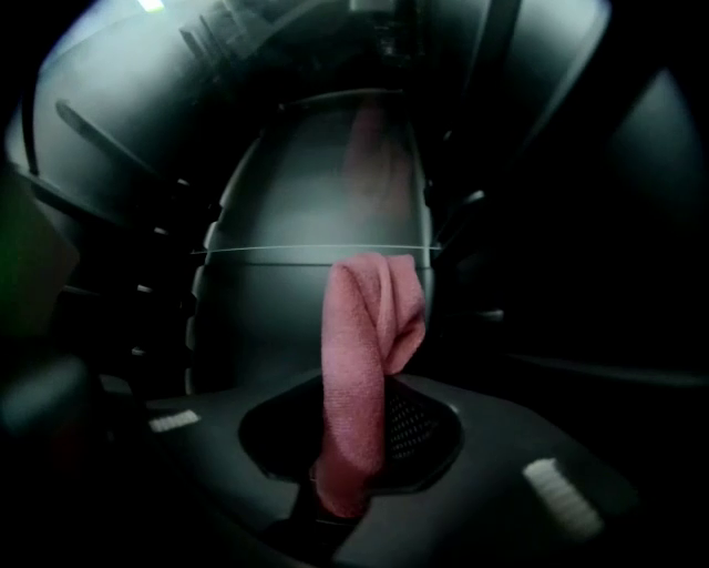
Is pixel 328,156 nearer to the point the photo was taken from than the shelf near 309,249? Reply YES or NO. NO
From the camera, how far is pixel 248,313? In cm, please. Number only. 15.4
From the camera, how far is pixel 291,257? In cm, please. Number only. 16.1
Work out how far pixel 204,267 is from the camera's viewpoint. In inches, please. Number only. 6.9
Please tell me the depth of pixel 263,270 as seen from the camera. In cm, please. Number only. 16.2
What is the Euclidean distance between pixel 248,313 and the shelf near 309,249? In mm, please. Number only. 91
